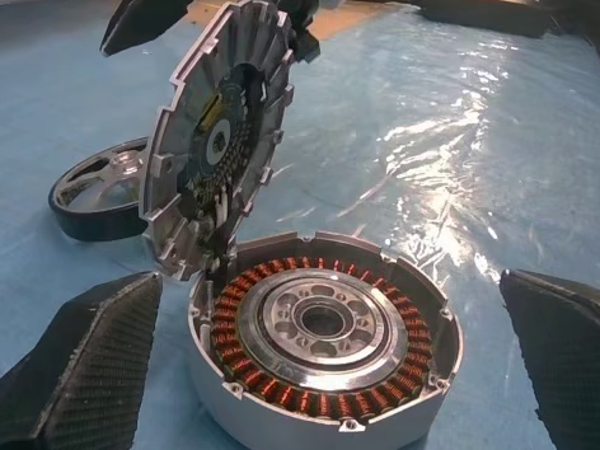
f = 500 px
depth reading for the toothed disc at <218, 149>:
6.5 in
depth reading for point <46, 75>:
16.4 in
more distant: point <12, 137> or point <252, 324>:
Point <12, 137>
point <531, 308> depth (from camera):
3.7 in
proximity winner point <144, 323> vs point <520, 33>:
Point <144, 323>
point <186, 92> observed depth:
4.8 in
